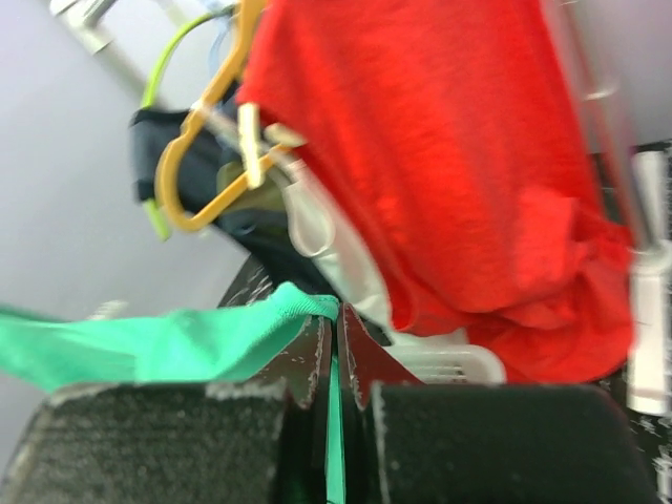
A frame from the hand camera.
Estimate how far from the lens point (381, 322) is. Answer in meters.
0.472
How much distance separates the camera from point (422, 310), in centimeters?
38.6
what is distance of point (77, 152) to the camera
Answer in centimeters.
80.9
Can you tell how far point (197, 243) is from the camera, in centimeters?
100.2
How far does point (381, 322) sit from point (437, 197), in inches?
7.4
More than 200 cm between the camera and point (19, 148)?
no
